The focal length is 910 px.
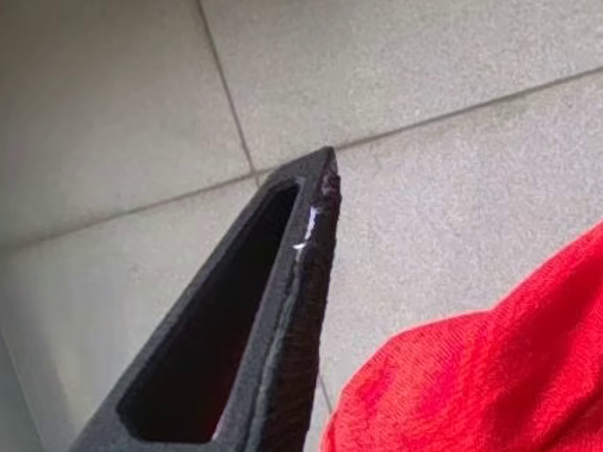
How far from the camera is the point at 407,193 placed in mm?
700

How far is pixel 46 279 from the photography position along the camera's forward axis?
1156 millimetres

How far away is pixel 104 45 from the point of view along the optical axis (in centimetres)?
91.9

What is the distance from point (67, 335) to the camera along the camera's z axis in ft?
3.815

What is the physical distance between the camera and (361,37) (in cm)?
68.5

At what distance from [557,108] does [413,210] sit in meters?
0.157

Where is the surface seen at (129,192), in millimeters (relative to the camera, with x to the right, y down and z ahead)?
(-171, -35, 973)

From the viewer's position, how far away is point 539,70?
584 mm

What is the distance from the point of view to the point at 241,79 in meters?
0.795

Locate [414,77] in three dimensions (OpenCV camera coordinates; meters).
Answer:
(0.083, -0.109, 0.661)

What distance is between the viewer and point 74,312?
1134 millimetres

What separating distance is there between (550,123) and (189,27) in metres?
0.363

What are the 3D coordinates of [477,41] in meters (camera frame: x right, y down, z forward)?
(0.120, -0.127, 0.612)

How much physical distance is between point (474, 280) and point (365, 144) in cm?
13.7

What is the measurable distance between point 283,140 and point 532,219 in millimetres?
247

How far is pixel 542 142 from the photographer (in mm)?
599
